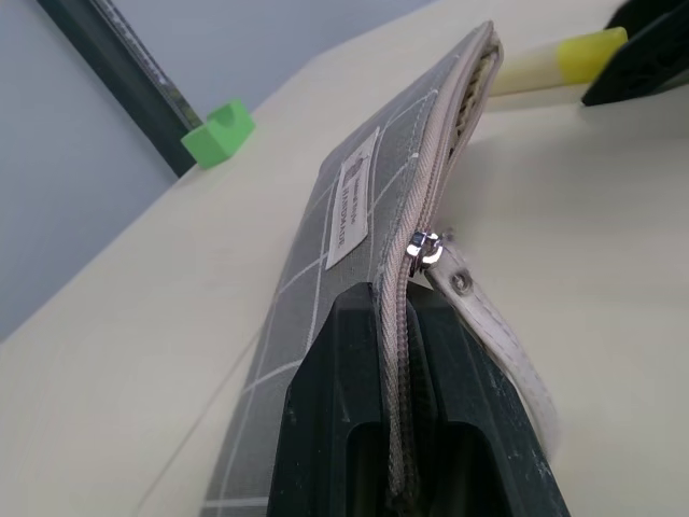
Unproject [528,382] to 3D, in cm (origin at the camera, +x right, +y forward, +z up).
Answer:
(3.9, 9.0, -2.6)

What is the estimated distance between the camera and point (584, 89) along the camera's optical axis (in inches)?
9.57

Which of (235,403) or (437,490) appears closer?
(437,490)

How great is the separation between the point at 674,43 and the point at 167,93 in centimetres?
80.1

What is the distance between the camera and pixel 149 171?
2.762 feet

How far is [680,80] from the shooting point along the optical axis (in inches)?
8.06

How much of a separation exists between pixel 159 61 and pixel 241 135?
0.380m

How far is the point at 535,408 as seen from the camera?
92mm

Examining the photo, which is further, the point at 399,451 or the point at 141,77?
the point at 141,77

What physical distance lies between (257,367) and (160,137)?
0.797 m

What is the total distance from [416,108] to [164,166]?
832mm

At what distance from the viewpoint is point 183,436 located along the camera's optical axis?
0.645 ft

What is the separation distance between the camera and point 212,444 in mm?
185

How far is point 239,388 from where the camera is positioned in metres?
0.204

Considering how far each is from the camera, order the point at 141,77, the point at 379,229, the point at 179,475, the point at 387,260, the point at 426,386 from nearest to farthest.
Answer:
the point at 426,386, the point at 387,260, the point at 379,229, the point at 179,475, the point at 141,77

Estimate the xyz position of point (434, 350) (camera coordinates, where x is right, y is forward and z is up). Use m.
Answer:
(0.014, 0.066, -0.014)

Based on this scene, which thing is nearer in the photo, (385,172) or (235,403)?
(385,172)

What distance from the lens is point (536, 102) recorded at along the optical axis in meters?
0.259

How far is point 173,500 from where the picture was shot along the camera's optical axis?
0.171 meters

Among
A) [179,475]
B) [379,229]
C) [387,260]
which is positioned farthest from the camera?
[179,475]

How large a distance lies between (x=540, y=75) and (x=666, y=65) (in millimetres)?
74

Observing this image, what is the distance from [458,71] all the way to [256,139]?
447 mm

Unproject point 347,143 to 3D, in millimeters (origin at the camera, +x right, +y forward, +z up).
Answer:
(2, 196, 55)
